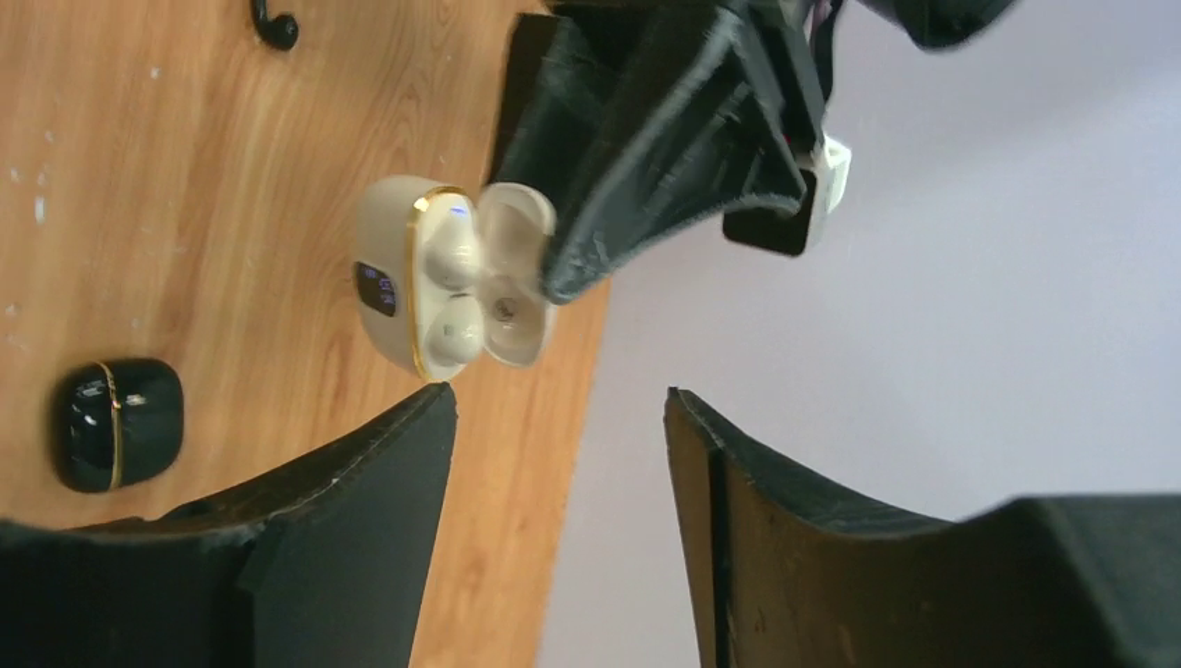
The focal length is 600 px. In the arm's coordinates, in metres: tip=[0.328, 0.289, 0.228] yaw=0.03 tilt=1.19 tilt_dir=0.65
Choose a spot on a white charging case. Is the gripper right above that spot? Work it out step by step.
White charging case: pixel (453, 302)
Where the gripper would land: (104, 308)
Error right in the image ≈ -0.001 m
Error up in the image ≈ 0.023 m
Image right, in the arm's axes = (cos(yaw), sin(yaw)) = (cos(0.03), sin(0.03)) = (1.000, 0.030)
Image up, in the arm's axes = (-sin(yaw), cos(yaw)) = (-0.030, 1.000)
Move = error right × image right + error up × image up = -0.001 × (1.000, 0.030) + 0.023 × (-0.030, 1.000) = (-0.002, 0.023) m
Target = tip + move = (0.328, 0.289) + (-0.002, 0.023) = (0.326, 0.312) m
Distance to move = √((-0.002)² + 0.023²) = 0.023 m
Lined up (within 0.02 m)? 0.023 ≥ 0.02, so no
